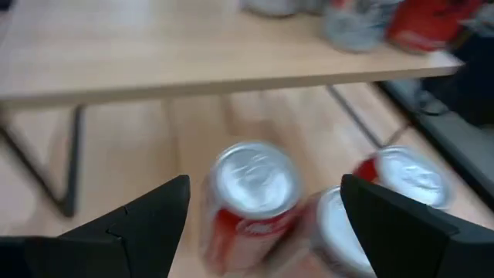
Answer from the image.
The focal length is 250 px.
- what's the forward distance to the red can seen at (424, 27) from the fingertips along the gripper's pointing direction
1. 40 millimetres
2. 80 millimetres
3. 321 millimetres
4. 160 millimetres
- 4.
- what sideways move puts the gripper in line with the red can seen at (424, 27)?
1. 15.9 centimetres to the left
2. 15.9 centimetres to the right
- 2.
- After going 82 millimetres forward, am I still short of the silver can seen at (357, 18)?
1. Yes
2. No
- 1.
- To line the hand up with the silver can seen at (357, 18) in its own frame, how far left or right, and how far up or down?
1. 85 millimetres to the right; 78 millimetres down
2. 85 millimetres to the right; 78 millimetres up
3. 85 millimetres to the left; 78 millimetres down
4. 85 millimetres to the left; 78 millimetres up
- 2.
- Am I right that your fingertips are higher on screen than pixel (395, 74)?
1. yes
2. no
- 2.
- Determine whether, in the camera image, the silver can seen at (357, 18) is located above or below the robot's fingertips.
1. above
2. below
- 1.
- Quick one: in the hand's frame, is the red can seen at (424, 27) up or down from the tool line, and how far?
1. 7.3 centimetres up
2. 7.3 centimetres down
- 1.
